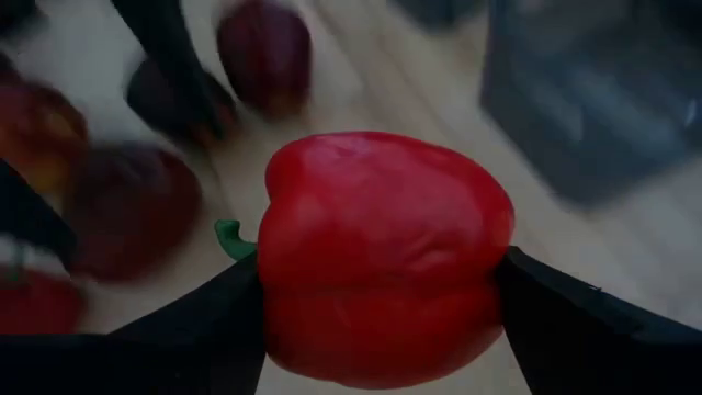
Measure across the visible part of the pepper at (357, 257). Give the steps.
Actual size: about 5.8 cm
Endpoints: (258, 246), (491, 274)
Size in the image = sqrt((491 - 258)^2 + (274 - 246)^2) = 235 px
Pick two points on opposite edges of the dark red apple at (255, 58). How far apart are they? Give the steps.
Actual size: about 6.3 cm
Endpoints: (221, 58), (310, 58)
Size in the image = 310 - 221 = 89 px
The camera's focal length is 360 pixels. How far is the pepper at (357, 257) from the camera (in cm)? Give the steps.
Distance from the camera = focal length * actual size / size in the image = 360 * 5.8 / 235 = 8.9 cm
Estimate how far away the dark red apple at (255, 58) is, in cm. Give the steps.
Distance from the camera = focal length * actual size / size in the image = 360 * 6.3 / 89 = 25.5 cm
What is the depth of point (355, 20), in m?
0.32
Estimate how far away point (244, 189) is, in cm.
25.3
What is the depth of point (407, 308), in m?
0.08
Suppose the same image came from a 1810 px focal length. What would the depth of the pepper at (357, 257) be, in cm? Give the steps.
Distance from the camera = focal length * actual size / size in the image = 1810 * 5.8 / 235 = 44.7 cm
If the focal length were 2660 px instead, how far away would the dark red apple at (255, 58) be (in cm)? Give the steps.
Distance from the camera = focal length * actual size / size in the image = 2660 * 6.3 / 89 = 188.3 cm
